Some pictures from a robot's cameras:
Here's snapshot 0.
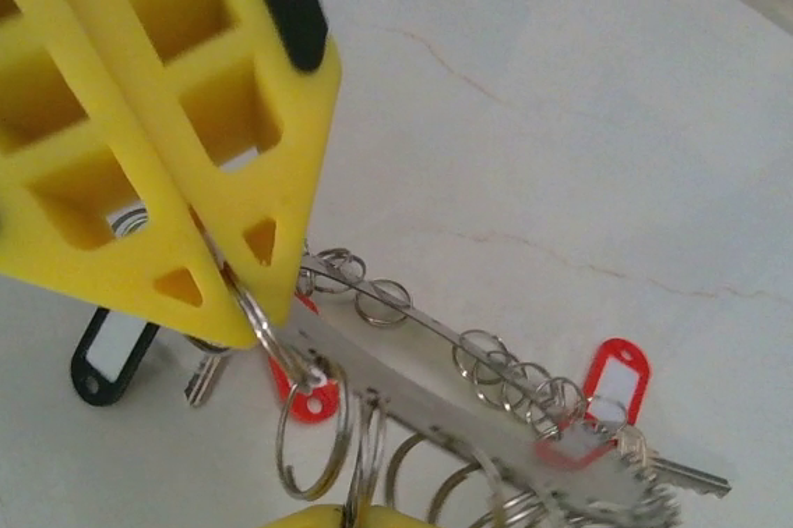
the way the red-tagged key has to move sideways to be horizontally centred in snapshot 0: left.
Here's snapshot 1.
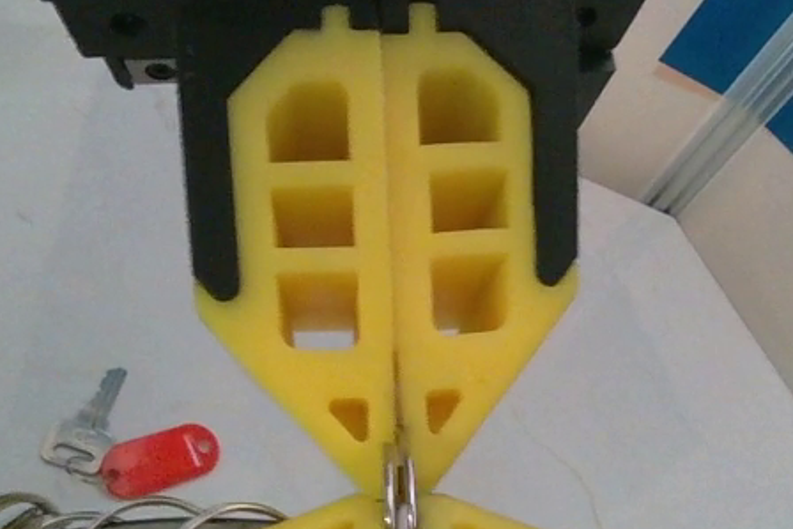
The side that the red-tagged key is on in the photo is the left.
